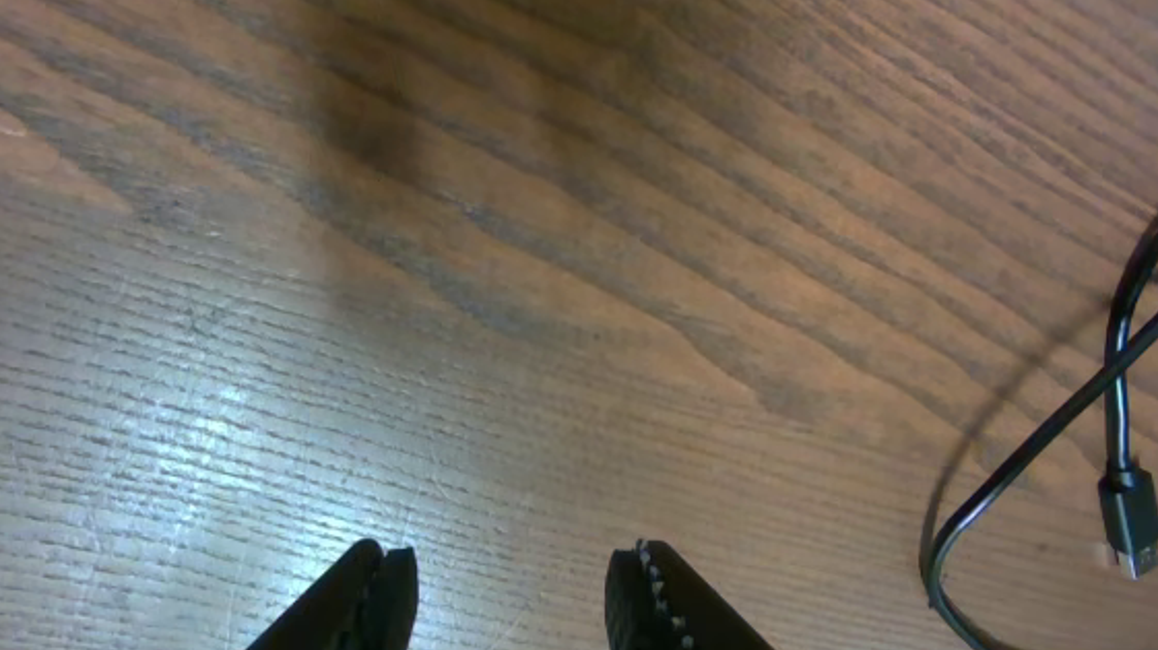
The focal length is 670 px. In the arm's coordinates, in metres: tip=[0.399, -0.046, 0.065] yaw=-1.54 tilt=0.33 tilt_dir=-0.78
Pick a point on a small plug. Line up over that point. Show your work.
Small plug: at (1130, 506)
Spot straight below the gripper: (435, 410)
Offset right in the image ≈ 0.232 m
Offset up in the image ≈ -0.048 m
Image right, in the arm's axes = (cos(yaw), sin(yaw)) = (cos(-1.54), sin(-1.54)) = (0.031, -1.000)
Image up, in the arm's axes = (-sin(yaw), cos(yaw)) = (1.000, 0.031)
Move = offset right × image right + offset up × image up = 0.232 × (0.031, -1.000) + (-0.048) × (1.000, 0.031) = (-0.041, -0.233) m
Goal = tip + move = (0.399, -0.046) + (-0.041, -0.233) = (0.358, -0.279) m
Distance to move = √((-0.041)² + (-0.233)²) = 0.237 m
Already lined up (within 0.02 m)? 0.237 ≥ 0.02, so no
